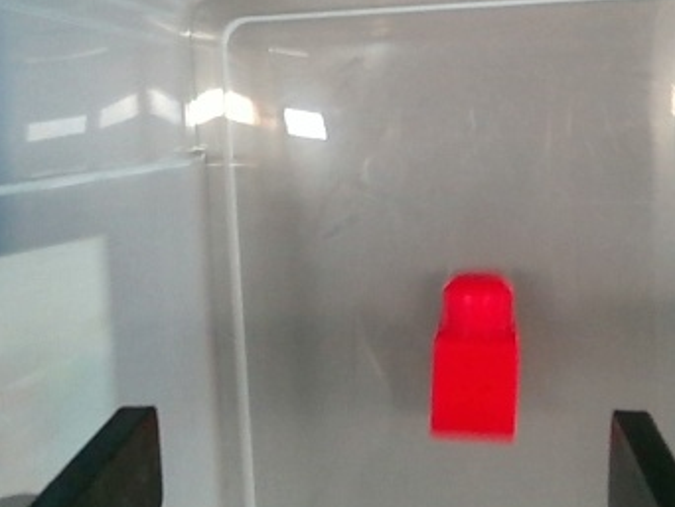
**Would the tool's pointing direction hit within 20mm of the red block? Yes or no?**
No

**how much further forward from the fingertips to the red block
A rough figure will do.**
109mm

